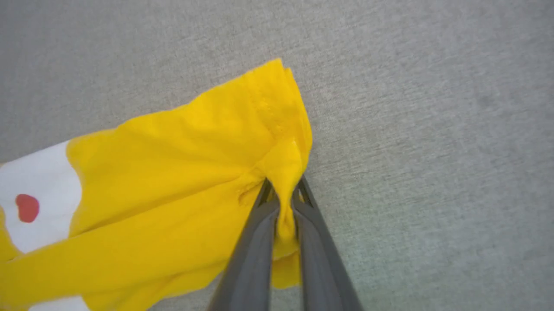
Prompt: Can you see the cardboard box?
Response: No

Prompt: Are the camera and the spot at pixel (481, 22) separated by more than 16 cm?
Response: No

